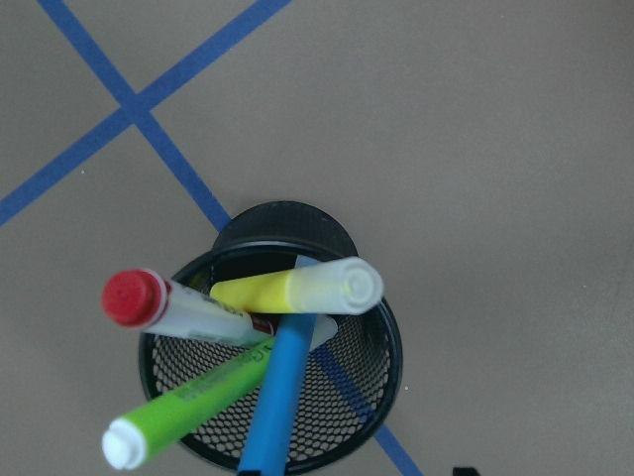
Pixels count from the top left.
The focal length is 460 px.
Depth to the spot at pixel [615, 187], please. 24.4cm.
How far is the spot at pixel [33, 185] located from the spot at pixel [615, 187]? 30.7cm.
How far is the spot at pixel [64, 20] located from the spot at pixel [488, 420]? 31.3cm.
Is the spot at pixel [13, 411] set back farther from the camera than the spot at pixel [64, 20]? Yes.
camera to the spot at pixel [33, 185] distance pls 23.6cm.
